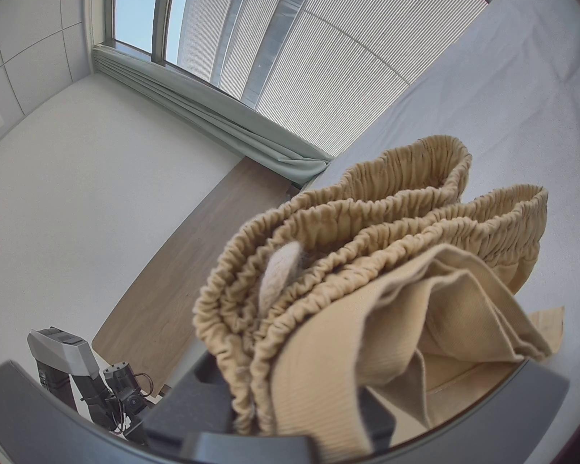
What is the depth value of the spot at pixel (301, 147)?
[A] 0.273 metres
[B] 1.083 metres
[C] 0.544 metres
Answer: [B]
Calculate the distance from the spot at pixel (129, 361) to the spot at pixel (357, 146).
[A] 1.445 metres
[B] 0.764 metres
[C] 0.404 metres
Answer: [A]
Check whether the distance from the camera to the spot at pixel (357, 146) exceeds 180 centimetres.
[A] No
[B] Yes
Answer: [A]
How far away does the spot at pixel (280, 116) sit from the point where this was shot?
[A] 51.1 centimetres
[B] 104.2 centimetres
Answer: [B]
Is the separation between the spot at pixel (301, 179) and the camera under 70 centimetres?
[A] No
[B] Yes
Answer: [A]
